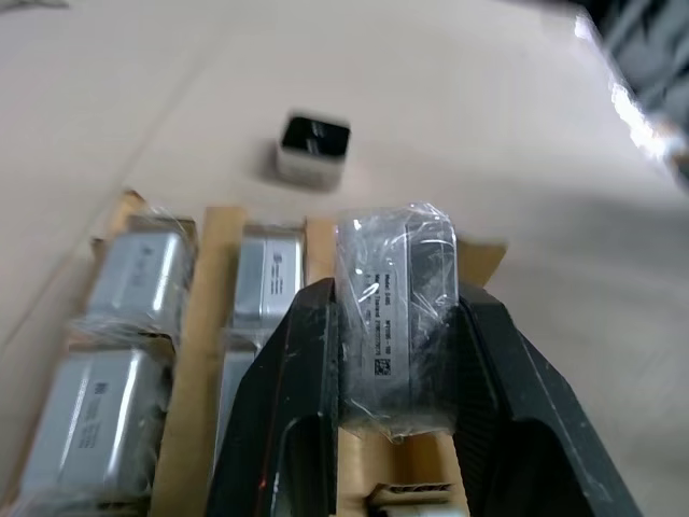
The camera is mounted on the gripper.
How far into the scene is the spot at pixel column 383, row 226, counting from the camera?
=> Roughly 8.6 cm from the viewpoint.
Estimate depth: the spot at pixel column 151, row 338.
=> It's roughly 14.2 cm from the lens.
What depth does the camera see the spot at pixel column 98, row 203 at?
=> Around 22.8 cm.
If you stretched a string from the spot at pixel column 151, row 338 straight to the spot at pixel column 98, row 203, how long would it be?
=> Around 12.4 cm, point to point.
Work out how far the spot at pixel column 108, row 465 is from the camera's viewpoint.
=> 11.8 cm, roughly.
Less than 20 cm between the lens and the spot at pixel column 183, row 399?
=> Yep
